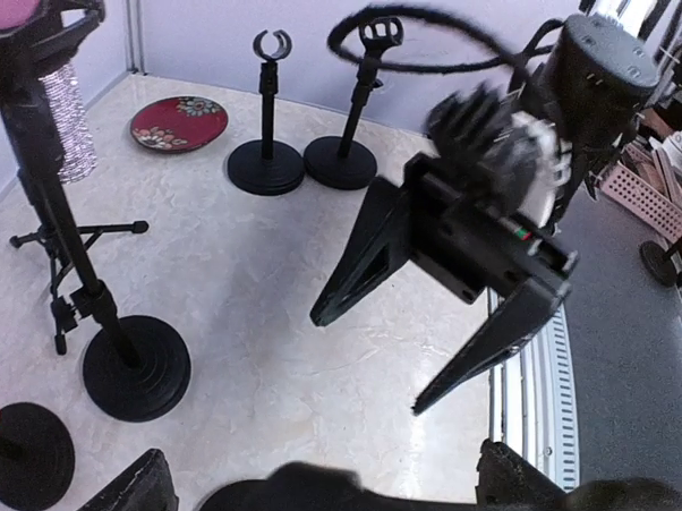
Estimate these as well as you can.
Query: left or right of the gripper, the black round-foot stand at pixel x=139, y=393?
Result: left
Query: Still short of the black round-foot stand at pixel x=139, y=393 after the jaws advance 10 centimetres straight ahead?
Result: Yes.
